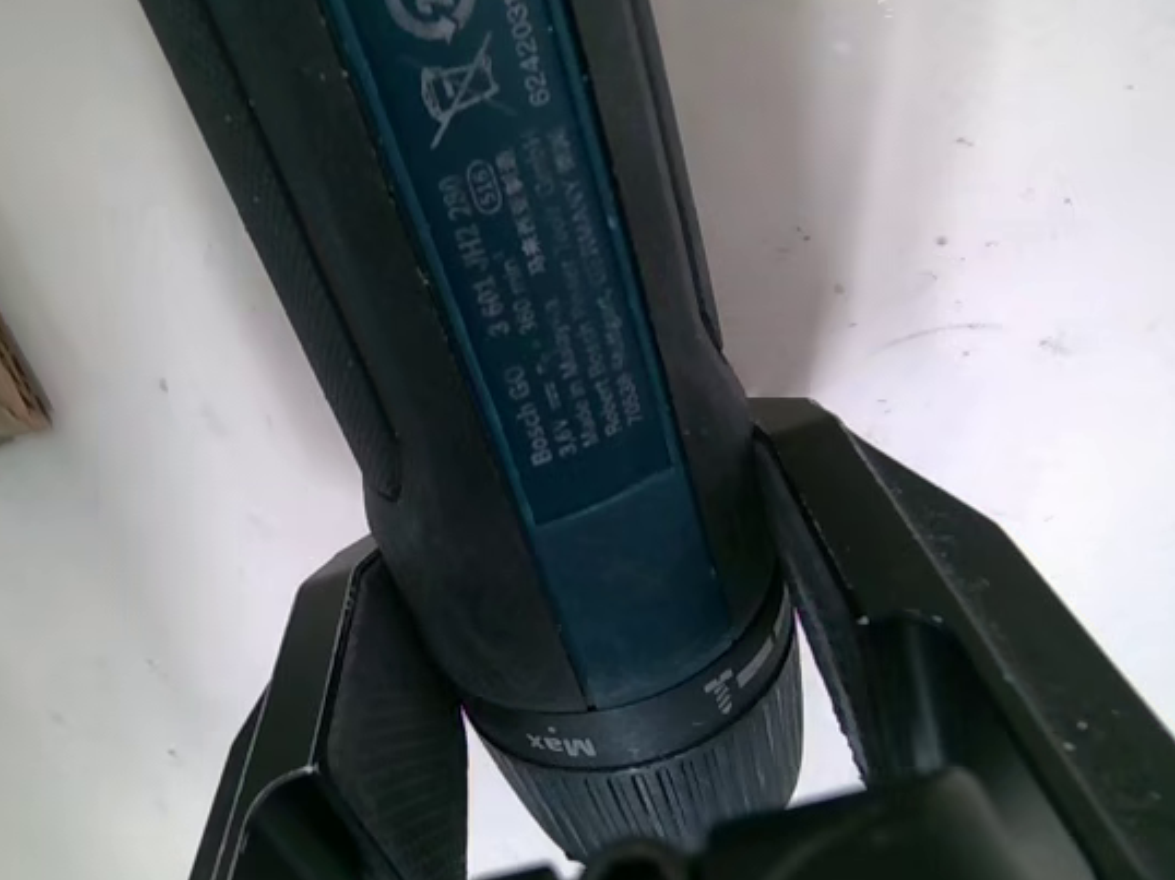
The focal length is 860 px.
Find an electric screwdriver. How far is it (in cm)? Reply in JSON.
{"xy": [481, 250], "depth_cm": 6.2}
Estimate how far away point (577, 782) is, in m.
0.087
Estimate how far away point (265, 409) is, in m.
0.111
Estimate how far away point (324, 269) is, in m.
0.063
